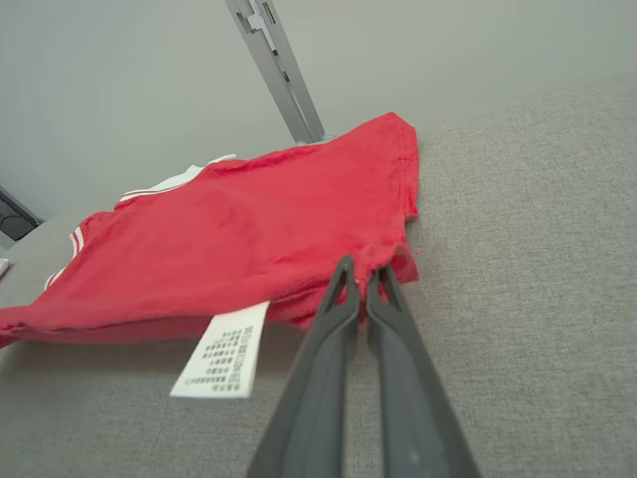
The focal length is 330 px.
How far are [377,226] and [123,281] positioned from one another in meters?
0.25

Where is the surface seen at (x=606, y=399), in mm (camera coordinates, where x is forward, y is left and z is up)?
(129, -127, -72)

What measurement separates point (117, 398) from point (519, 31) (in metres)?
0.73

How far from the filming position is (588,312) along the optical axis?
0.15 meters

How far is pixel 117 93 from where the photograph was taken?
770mm

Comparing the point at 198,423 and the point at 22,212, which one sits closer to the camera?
the point at 198,423

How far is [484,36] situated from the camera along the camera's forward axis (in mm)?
536

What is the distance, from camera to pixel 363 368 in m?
0.17

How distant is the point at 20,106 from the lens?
0.85 metres

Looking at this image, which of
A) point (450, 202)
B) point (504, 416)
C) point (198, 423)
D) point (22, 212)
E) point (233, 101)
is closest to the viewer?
point (504, 416)

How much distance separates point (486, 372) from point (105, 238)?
0.43 metres

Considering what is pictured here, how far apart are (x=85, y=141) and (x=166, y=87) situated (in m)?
0.32

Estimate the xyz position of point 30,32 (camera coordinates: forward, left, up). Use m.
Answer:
(0.702, 0.599, 0.430)

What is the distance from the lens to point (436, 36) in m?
0.55

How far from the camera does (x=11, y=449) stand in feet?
0.83

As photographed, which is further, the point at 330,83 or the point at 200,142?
the point at 200,142

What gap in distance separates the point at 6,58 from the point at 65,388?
870 millimetres

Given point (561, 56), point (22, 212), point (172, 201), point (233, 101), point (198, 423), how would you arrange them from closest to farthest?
point (198, 423)
point (172, 201)
point (561, 56)
point (233, 101)
point (22, 212)

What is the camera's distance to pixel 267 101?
712mm

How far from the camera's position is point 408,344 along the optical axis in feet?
0.23

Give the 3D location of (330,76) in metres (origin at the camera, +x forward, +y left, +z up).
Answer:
(0.646, -0.024, 0.322)

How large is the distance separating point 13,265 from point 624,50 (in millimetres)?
1040

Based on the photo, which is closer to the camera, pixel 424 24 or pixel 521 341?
pixel 521 341
